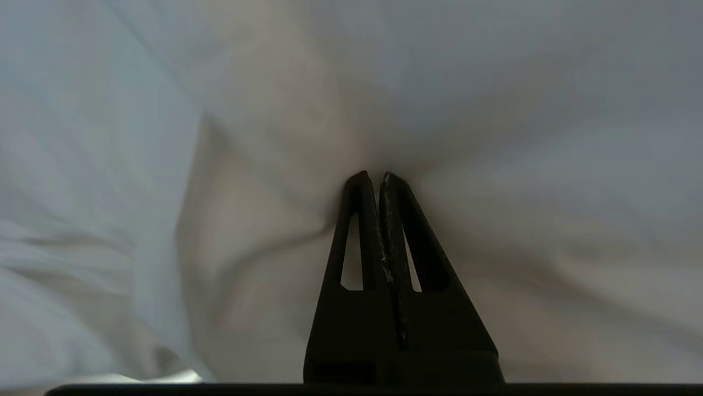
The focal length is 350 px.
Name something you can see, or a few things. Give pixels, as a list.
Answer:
- duvet (495, 110)

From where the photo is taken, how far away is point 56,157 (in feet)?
0.625

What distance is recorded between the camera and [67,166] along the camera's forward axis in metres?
0.187

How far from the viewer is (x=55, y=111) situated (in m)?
0.177

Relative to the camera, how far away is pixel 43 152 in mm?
193

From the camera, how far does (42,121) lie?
18.4 centimetres

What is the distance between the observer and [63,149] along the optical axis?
18.8cm
